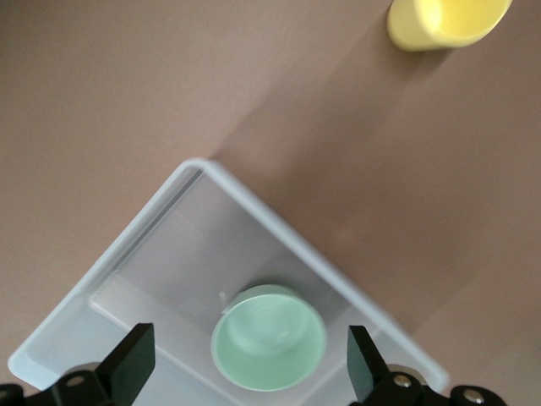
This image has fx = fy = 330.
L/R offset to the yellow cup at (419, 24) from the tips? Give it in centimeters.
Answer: right by 13.2 centimeters
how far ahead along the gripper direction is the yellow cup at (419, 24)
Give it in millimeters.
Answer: 125 millimeters
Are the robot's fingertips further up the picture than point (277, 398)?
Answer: yes
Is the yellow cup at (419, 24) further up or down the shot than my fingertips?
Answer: up
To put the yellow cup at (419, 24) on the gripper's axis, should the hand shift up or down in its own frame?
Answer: up
